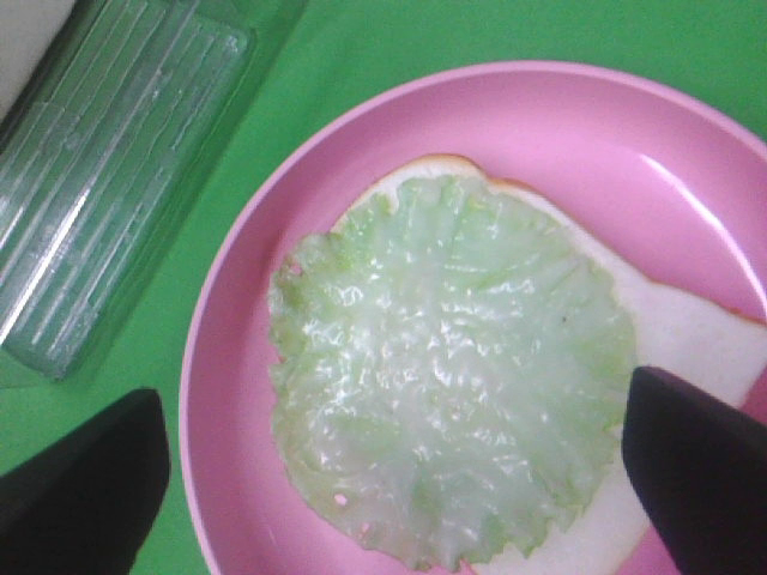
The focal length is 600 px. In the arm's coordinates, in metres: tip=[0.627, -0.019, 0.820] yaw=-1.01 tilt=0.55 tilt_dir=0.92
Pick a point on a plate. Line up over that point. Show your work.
Plate: pixel (659, 174)
Spot straight below the gripper: (424, 398)
Gap right in the image ≈ 0.076 m
Gap up in the image ≈ 0.073 m
Image right, in the arm's axes = (cos(yaw), sin(yaw)) = (cos(-1.01), sin(-1.01)) = (0.532, -0.847)
Image up, in the arm's axes = (-sin(yaw), cos(yaw)) = (0.847, 0.532)
Move = gap right × image right + gap up × image up = 0.076 × (0.532, -0.847) + 0.073 × (0.847, 0.532) = (0.102, -0.026) m
Goal = tip + move = (0.627, -0.019) + (0.102, -0.026) = (0.729, -0.045) m
Distance to move = √(0.102² + (-0.026)²) = 0.105 m
Lined up to begin with (within 0.02 m)? 0.105 ≥ 0.02, so no
